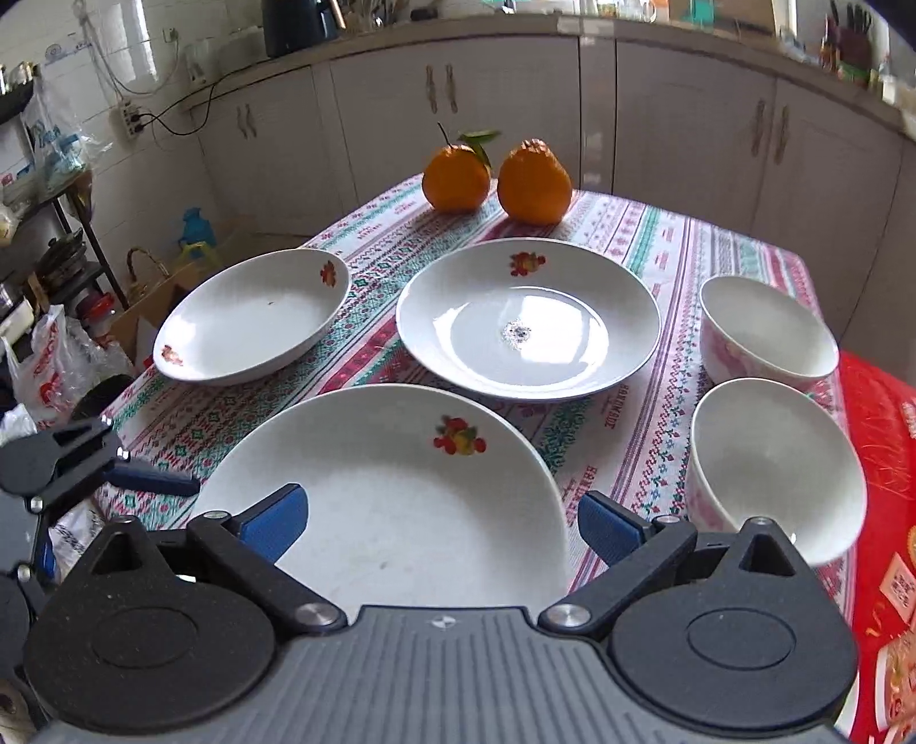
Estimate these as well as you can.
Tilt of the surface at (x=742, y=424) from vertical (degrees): 32 deg
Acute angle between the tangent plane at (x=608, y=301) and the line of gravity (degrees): 46 deg
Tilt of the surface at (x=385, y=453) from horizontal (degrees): 38 deg
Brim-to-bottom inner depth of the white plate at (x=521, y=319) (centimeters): 3.0 cm
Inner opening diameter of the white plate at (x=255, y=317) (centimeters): 17.0 cm
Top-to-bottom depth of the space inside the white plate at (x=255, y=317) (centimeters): 2.8 cm
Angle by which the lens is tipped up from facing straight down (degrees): 46 deg
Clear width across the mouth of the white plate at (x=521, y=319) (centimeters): 17.2 cm
